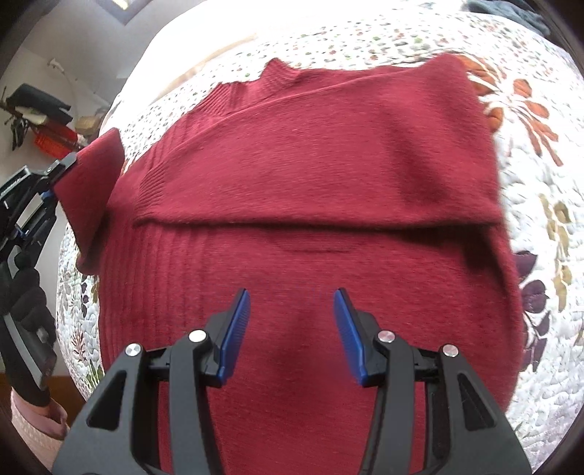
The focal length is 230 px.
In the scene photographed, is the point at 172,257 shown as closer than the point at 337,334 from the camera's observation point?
No

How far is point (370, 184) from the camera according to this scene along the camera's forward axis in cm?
14.4

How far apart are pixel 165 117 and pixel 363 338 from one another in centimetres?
43.4

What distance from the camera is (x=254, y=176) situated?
0.182 meters

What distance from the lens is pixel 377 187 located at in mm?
141

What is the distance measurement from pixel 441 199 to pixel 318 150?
0.099 m

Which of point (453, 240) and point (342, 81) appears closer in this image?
point (453, 240)

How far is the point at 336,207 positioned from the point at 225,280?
98 mm

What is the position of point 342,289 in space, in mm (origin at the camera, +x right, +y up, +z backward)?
(26, -26, -112)

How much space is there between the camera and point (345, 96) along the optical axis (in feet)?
0.548

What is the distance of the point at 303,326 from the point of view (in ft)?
0.455

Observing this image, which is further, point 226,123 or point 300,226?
point 226,123

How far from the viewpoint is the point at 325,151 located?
163 mm

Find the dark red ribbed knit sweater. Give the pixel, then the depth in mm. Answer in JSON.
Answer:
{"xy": [310, 205], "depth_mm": 157}

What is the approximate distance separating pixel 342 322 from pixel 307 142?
0.139 metres

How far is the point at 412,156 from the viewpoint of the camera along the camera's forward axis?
0.423ft

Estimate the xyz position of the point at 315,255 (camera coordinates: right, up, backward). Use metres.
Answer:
(0.015, -0.011, -0.148)

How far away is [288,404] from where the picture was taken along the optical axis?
0.420 feet
